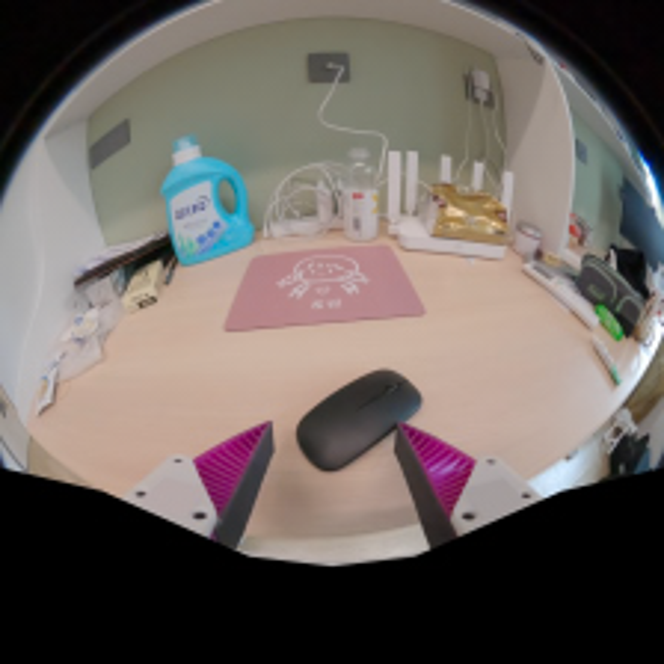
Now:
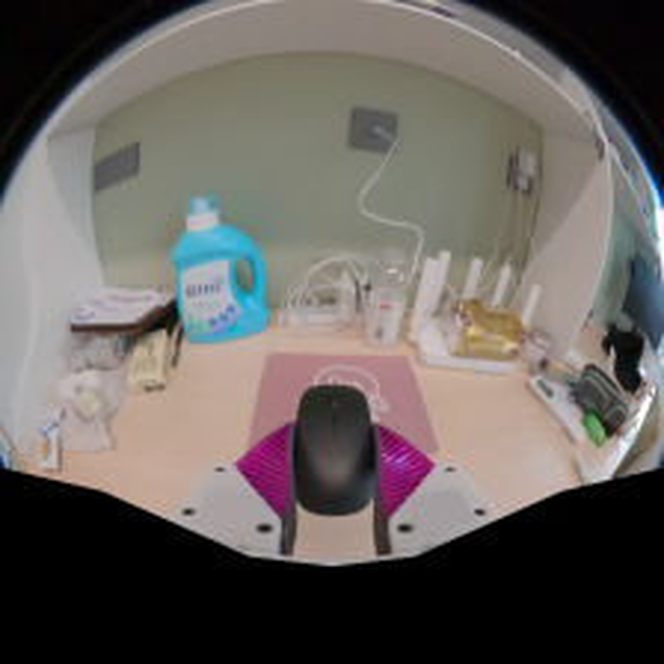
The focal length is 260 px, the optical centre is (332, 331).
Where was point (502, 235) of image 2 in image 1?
[472, 141]
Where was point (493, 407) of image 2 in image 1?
[485, 283]
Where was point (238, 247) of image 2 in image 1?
[220, 170]
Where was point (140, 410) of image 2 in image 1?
[133, 323]
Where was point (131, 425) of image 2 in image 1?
[123, 337]
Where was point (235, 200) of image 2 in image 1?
[215, 140]
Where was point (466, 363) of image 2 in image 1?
[450, 245]
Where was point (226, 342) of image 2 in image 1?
[215, 258]
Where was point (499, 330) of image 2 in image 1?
[478, 211]
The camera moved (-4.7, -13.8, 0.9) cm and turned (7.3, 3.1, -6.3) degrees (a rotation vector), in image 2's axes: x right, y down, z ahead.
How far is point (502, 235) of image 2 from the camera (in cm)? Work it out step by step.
In image 1: (472, 141)
Lens distortion: too large to triangulate
Estimated depth ≈ 50.0 cm
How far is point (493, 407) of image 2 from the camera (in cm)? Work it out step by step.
In image 1: (485, 283)
Lens distortion: too large to triangulate
Estimated depth ≈ 37.7 cm
